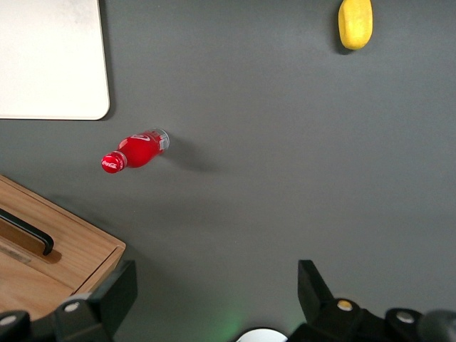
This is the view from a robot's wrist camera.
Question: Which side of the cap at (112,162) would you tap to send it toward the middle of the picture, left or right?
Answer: left

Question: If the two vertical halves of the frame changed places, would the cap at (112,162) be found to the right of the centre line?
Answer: yes

